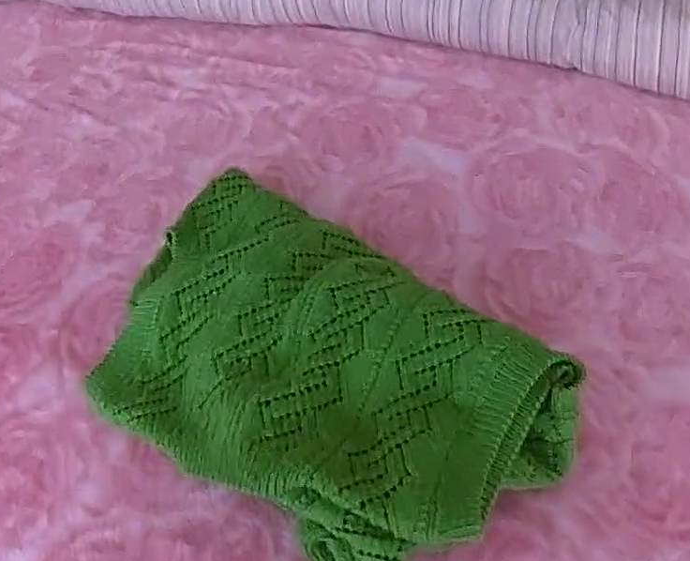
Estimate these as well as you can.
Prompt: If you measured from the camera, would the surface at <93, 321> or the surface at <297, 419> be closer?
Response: surface at <297, 419>

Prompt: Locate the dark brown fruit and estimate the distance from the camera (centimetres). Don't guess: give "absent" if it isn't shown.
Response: absent

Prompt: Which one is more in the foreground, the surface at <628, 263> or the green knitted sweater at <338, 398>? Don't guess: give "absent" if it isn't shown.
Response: green knitted sweater at <338, 398>

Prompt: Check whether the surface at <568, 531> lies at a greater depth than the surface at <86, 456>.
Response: no

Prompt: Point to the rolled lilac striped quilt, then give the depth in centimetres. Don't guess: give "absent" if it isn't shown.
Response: <554, 4>, 75.8cm

